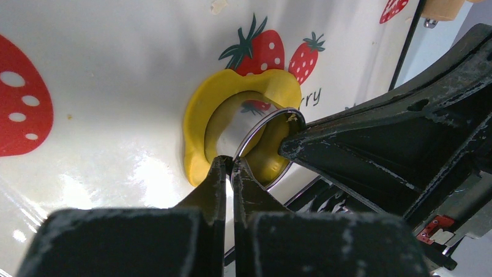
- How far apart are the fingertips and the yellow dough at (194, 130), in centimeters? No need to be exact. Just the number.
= 3
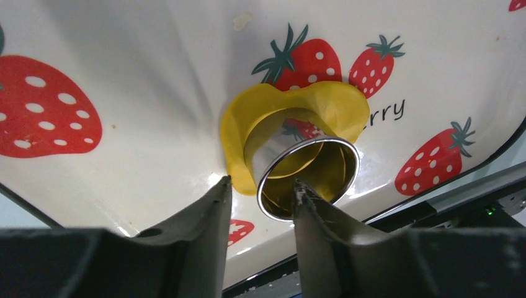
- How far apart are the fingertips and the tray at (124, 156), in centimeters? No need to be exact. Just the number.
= 8
